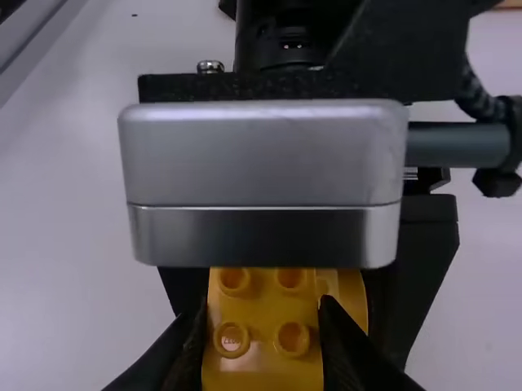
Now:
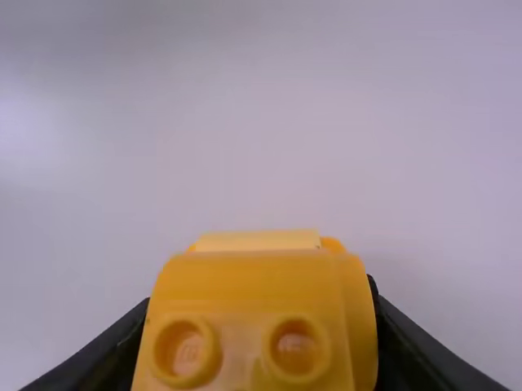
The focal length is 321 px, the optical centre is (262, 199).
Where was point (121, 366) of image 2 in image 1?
on the gripper
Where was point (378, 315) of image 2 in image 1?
on the gripper
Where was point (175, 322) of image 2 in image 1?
moved
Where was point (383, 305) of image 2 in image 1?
on the gripper
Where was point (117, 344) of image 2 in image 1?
on the gripper
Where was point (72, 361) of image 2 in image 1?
on the gripper
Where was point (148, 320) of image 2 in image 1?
on the gripper
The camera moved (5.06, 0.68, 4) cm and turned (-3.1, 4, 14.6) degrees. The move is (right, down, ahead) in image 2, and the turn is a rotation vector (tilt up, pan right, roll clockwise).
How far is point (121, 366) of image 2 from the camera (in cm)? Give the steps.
In image 1: it moves with the camera, so can't triangulate
Estimated depth ≈ 6.7 cm
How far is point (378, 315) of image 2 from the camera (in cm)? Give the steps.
In image 1: it moves with the camera, so can't triangulate
Estimated depth ≈ 7.9 cm
